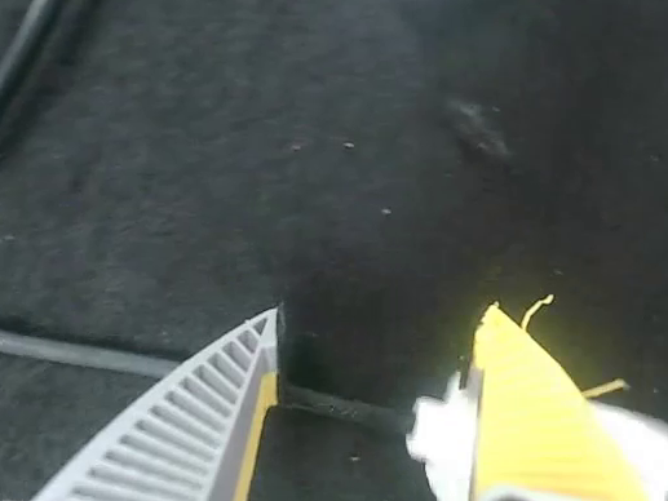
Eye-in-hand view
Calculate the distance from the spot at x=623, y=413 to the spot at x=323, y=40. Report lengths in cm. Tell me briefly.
About 12.0 cm apart.
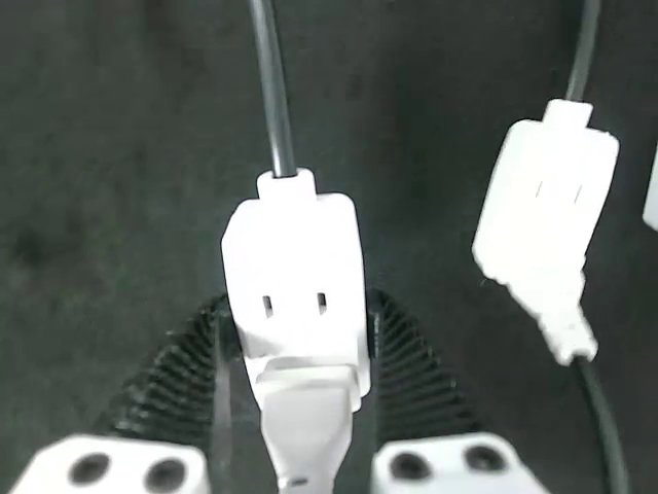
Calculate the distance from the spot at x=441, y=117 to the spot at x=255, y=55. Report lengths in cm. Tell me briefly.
About 6.3 cm apart.
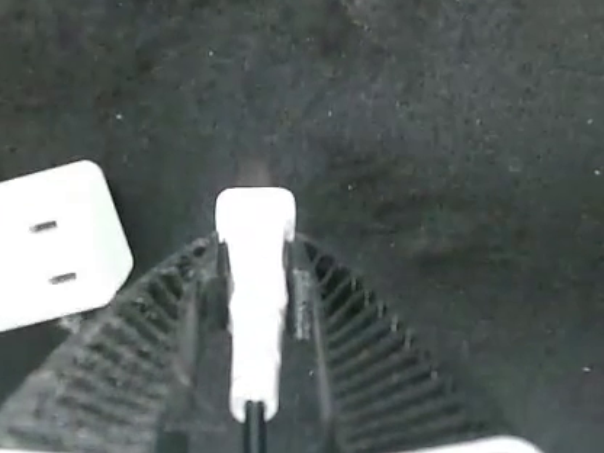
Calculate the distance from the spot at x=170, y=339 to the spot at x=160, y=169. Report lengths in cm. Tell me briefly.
About 6.9 cm apart.
